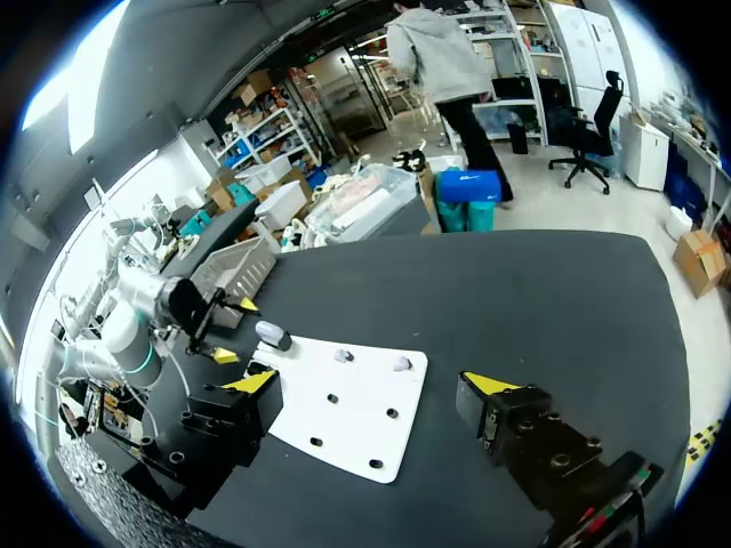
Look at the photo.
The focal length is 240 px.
Measure the straight-line distance from pixel <366, 127> to pixel <282, 96>. I need it in millimeters. Reply in plain English. -> As the crow flies, pixel <366, 127> to pixel <282, 96> is 2570 mm.
What is the distance between the camera and pixel <217, 201> in millimeters? Reply in plain English. -> In this image, the depth of pixel <217, 201> is roughly 2915 mm.
Of pixel <384, 368> and pixel <282, 96>, which sits deeper in the scene? Reply in plain English. -> Ranking pixel <384, 368> and pixel <282, 96> by depth, the farther comes out as pixel <282, 96>.
distance camera pixel <401, 411>
I need it in millimeters. Reply in plain English. -> The range from the camera to pixel <401, 411> is 234 mm.
Checking: how far is pixel <431, 389> from my camera right now in millimeters? Reply in plain English. -> The picture puts pixel <431, 389> at a depth of 246 mm.
Next, the distance between pixel <217, 201> and pixel <384, 368>. I need it in millimeters. Reply in plain English. -> The distance from pixel <217, 201> to pixel <384, 368> is 3760 mm.
For this image, determine the depth of pixel <233, 373>. I need it in millimeters. Reply in plain English. -> The z-distance from the camera to pixel <233, 373> is 387 mm.
How distant is pixel <431, 389> from pixel <401, 411> in millimeters? Reply in plain English. -> The direct distance between pixel <401, 411> and pixel <431, 389> works out to 41 mm.
